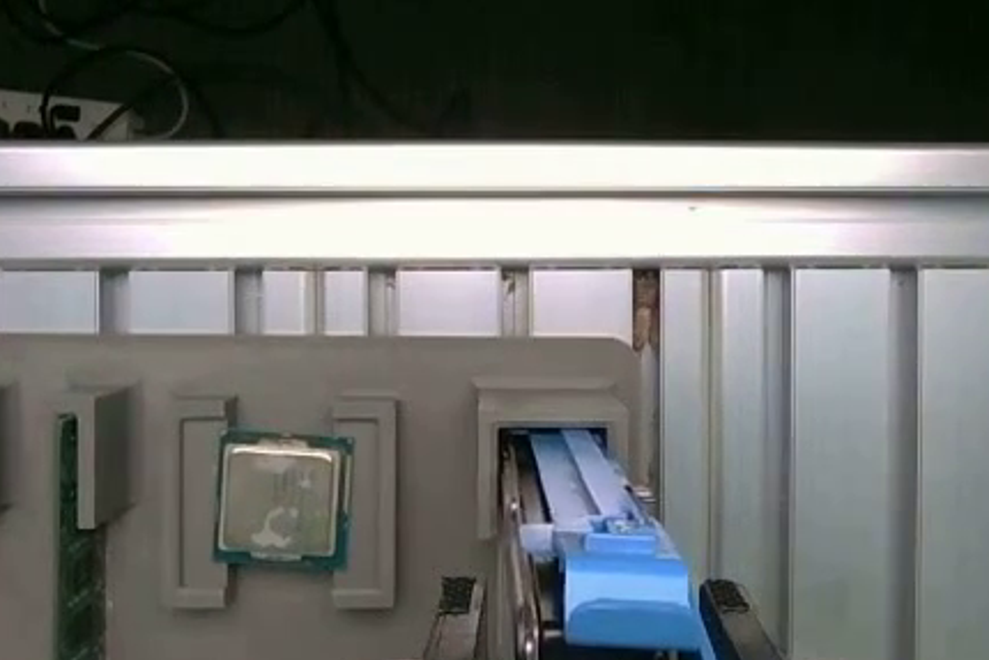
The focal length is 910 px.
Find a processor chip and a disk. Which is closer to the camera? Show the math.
Processor chip: pixel (284, 497), depth ~ 25.1 cm
Disk: pixel (580, 481), depth ~ 18.0 cm
Depths: 18.0 < 25.1
Closer: disk
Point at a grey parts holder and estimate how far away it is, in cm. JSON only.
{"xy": [428, 394], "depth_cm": 26.4}
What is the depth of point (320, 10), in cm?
109.8
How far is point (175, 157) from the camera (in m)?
0.269
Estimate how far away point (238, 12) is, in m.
1.096
